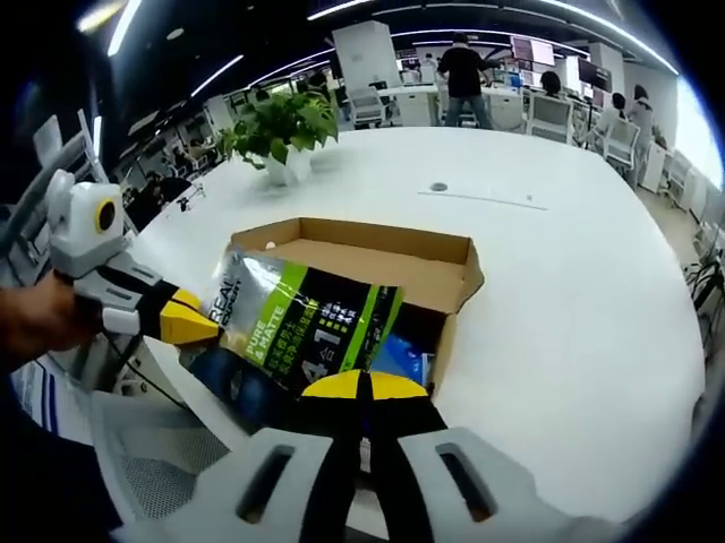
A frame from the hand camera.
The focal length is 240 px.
Find the distance between the spot at (x=262, y=147) and the camera. Answer in centimeters. Roughly is fine. 56
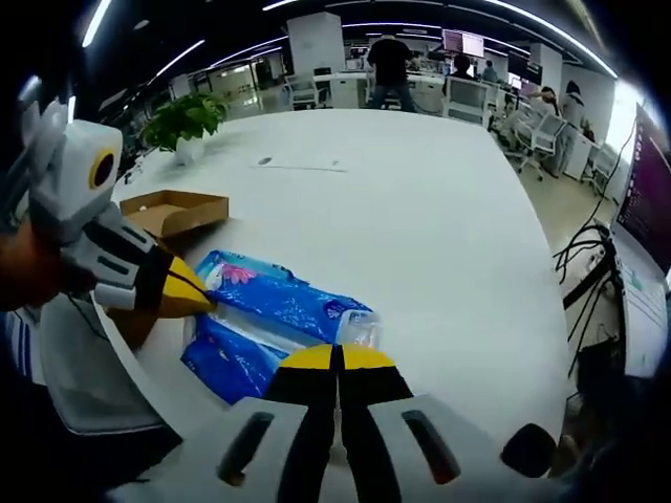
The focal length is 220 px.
Find the distance between the spot at (x=473, y=219) and the camera. Answer in centimeters. Roughly is fine. 33
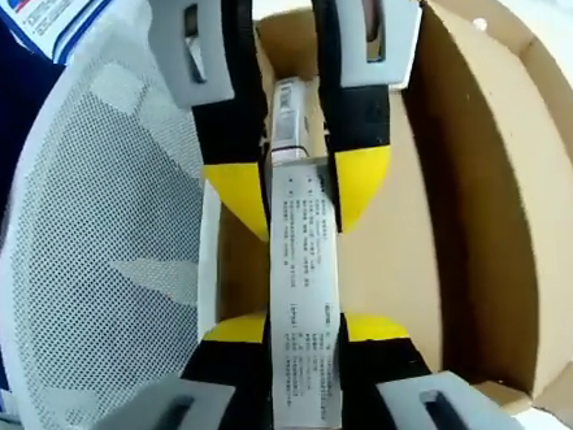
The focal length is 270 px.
Find the distance between the spot at (x=520, y=68) and the camera. Answer in centimeters. Roughly is fine. 17
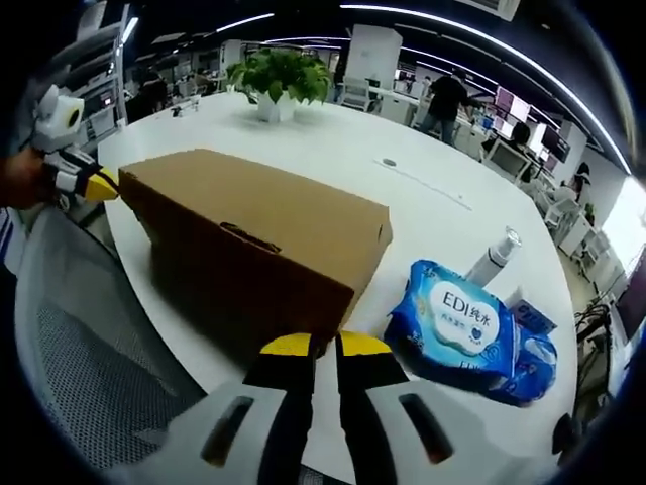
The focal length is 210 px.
Find the distance between the spot at (x=420, y=76) and the camera. Answer in centimeters. Roughly is fine. 420
